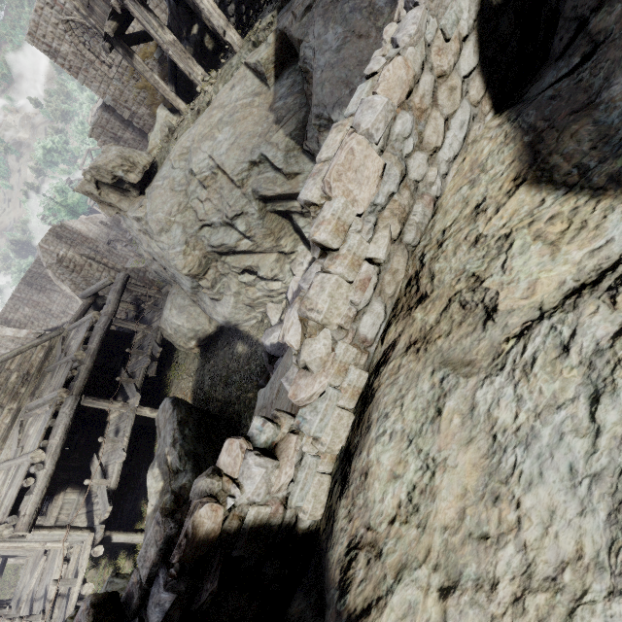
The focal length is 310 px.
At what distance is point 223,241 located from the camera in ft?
33.1

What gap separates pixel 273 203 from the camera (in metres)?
9.01

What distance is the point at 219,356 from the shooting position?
14188 mm

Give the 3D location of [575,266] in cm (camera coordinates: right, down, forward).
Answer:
(101, -17, 118)

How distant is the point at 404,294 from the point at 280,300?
32.2ft

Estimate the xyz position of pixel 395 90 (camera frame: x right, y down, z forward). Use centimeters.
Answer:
(37, -97, 138)

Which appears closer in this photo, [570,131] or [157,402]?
[570,131]

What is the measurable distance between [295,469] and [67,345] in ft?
57.6

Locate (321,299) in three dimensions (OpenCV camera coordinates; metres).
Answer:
(0.04, -0.05, 1.34)

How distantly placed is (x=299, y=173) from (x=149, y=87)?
21821mm

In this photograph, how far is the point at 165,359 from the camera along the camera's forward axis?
59.0ft

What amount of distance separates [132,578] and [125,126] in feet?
107

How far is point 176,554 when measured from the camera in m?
1.18

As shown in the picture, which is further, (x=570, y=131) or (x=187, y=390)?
(x=187, y=390)

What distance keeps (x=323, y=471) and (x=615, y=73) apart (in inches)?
93.0

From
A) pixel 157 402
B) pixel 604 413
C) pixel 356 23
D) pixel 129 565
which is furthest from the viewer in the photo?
pixel 157 402

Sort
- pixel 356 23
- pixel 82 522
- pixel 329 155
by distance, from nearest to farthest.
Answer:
pixel 329 155
pixel 356 23
pixel 82 522

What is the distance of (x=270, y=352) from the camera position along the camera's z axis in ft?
32.6

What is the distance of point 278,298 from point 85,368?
9.32 meters

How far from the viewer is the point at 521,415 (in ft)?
3.52

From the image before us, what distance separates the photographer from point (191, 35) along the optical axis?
11.9 meters

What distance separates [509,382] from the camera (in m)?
1.12
